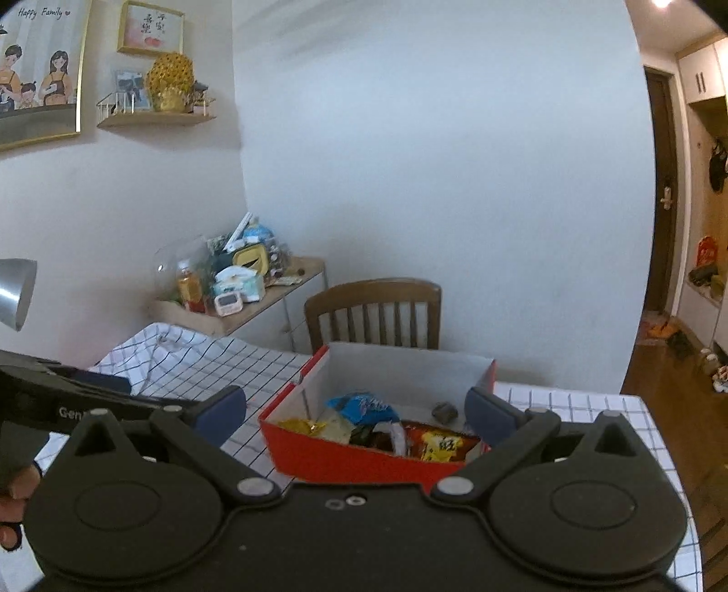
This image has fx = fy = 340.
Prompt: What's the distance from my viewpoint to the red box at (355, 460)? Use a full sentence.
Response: The distance between the lens and the red box at (355, 460) is 35.2 cm.

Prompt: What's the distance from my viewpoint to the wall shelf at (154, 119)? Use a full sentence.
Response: The distance between the lens and the wall shelf at (154, 119) is 78.8 cm.

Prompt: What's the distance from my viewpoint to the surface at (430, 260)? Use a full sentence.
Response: The distance between the lens and the surface at (430, 260) is 120.2 cm.

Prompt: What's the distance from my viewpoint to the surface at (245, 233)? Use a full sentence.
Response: The distance between the lens and the surface at (245, 233) is 125.3 cm.

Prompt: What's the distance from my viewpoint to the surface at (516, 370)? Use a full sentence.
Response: The distance between the lens and the surface at (516, 370) is 124.2 cm.

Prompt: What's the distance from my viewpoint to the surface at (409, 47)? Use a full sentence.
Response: The distance between the lens and the surface at (409, 47) is 90.0 cm.

